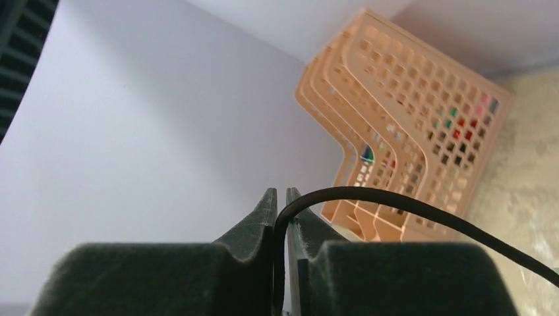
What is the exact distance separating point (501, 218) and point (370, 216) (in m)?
0.230

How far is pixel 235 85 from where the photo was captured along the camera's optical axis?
82.2 centimetres

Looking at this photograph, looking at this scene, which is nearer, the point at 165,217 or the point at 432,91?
the point at 432,91

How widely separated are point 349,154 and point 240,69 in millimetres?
391

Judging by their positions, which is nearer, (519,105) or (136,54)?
(519,105)

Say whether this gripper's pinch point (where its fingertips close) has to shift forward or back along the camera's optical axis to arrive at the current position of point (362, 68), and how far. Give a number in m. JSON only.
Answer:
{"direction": "forward", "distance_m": 0.237}

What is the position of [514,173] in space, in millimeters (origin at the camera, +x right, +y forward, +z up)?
(314, 386, -15)

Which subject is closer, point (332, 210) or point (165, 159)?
point (332, 210)

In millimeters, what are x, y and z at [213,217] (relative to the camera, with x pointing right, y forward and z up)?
(-211, 841, -161)

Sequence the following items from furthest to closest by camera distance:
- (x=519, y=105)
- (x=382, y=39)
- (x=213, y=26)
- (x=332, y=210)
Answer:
(x=213, y=26), (x=332, y=210), (x=519, y=105), (x=382, y=39)

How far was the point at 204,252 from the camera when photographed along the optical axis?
0.033 metres

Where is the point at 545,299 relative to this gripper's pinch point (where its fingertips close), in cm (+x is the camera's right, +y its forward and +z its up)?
(27.7, 15.0, -13.0)

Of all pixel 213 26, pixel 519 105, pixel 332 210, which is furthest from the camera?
pixel 213 26

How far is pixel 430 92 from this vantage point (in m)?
0.406

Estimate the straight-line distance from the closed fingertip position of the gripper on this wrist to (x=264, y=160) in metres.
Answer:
0.707

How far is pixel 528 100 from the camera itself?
0.412 m

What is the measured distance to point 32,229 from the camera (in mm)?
762

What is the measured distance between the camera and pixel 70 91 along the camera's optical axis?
2.466 ft

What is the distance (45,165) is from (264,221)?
0.914 meters

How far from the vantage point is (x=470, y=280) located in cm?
3.1

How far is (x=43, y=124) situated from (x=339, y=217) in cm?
80.2

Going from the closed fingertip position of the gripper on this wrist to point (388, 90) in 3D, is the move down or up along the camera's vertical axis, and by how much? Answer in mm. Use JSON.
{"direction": "up", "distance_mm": 115}

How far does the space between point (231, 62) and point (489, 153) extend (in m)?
0.661

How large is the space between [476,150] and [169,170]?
2.385ft

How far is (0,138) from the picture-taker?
729 millimetres

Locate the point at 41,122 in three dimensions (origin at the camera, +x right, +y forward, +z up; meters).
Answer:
(-0.643, 0.745, 0.106)

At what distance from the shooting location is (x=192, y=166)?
81.9 cm
